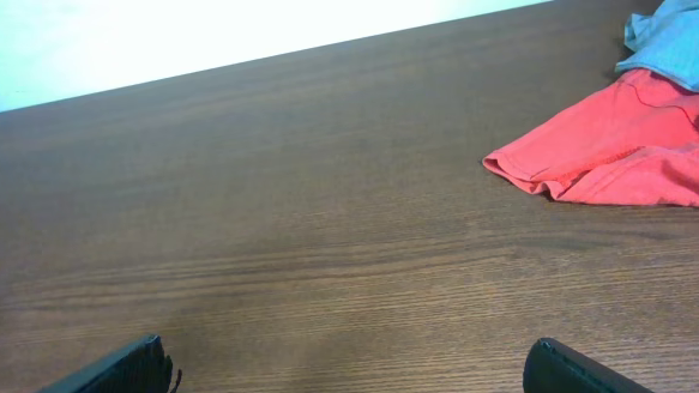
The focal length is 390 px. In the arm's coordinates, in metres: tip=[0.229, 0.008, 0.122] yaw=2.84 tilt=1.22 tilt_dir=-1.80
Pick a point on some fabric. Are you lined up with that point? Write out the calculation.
Fabric: pixel (632, 149)
Where the gripper would land if it went straight down: below the picture
Gap right in the picture ≈ 0.202 m
Gap up in the picture ≈ 0.207 m
Picture right, in the arm's axes = (cos(yaw), sin(yaw)) = (cos(2.84), sin(2.84)) = (-0.955, 0.297)
Picture up, in the arm's axes = (-sin(yaw), cos(yaw)) = (-0.297, -0.955)
Move = gap right × picture right + gap up × picture up = 0.202 × (-0.955, 0.297) + 0.207 × (-0.297, -0.955) = (-0.254, -0.138) m
Target = tip + move = (0.229, 0.008) + (-0.254, -0.138) = (-0.025, -0.130) m
Length of the move = √((-0.254)² + (-0.138)²) = 0.289 m
Lined up (within 0.02 m)? 0.289 ≥ 0.02, so no
